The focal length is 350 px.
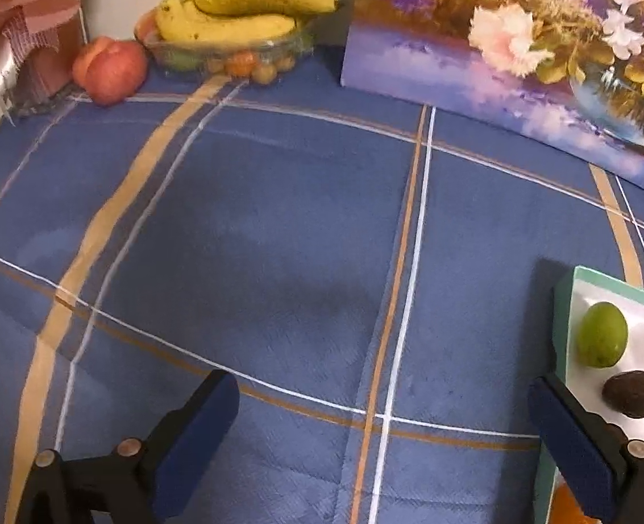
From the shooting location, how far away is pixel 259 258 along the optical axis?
22.3cm

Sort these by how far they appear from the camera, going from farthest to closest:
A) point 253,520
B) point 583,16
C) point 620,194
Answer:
point 620,194 → point 583,16 → point 253,520

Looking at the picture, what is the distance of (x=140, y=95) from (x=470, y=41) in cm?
34.9

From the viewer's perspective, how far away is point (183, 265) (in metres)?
0.220

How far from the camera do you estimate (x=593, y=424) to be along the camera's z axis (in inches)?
2.43

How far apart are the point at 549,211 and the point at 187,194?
29.6cm

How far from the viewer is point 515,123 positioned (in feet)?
0.985

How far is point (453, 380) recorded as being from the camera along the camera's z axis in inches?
7.32

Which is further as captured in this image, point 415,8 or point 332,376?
point 415,8

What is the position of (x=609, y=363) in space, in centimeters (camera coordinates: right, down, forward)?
(18.2, 6.6, 16.1)

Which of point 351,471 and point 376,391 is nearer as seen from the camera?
point 351,471

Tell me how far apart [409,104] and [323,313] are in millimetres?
234

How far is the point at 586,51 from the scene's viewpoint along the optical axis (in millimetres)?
218

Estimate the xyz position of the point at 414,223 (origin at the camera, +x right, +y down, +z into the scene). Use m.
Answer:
(0.064, -0.027, 0.239)

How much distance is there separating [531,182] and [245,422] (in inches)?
11.63

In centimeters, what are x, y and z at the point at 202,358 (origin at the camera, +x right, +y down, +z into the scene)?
(-7.1, 5.5, 19.0)

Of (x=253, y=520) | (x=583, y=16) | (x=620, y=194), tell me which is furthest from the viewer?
(x=620, y=194)

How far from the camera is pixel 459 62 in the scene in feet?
0.910

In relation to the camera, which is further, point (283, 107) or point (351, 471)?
point (283, 107)

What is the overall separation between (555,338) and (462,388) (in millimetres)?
73

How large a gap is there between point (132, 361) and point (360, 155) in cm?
22.3

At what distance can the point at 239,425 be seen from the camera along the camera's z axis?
172mm

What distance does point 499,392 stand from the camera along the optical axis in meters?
0.181
